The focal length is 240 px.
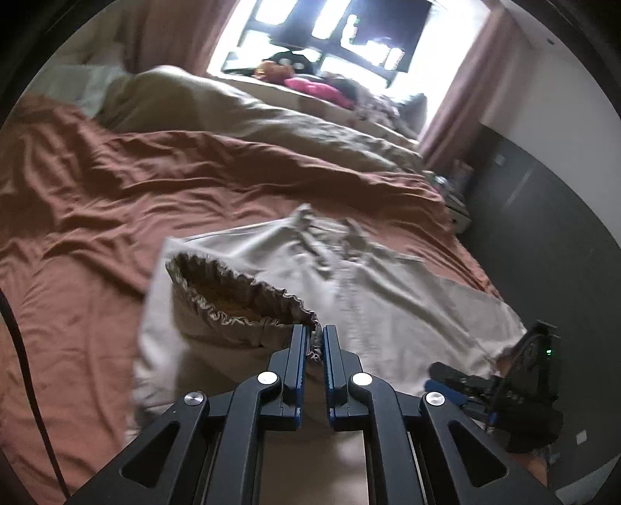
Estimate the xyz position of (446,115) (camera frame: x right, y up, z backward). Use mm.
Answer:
(890, 1014, -1155)

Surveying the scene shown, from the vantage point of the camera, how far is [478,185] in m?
1.400

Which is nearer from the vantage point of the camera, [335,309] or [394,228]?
[335,309]

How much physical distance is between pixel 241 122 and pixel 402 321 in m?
0.785

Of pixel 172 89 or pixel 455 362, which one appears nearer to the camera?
pixel 455 362

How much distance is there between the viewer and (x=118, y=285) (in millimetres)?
257

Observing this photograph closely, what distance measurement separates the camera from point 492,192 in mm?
1295

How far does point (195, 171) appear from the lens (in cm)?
48.2

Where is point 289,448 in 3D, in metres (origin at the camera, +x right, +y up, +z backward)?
(-0.023, -0.189, -0.202)

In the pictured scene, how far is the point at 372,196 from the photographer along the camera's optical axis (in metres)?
0.667

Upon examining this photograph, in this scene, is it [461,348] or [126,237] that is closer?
[126,237]

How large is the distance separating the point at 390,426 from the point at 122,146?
70.3cm

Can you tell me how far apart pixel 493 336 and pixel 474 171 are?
1.529 metres

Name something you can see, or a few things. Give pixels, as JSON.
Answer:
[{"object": "rust-brown bed sheet", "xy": [97, 202]}]

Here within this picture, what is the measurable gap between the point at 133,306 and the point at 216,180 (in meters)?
0.357

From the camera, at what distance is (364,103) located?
4.111 feet

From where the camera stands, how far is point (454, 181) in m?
1.416

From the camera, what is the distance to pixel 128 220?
339mm
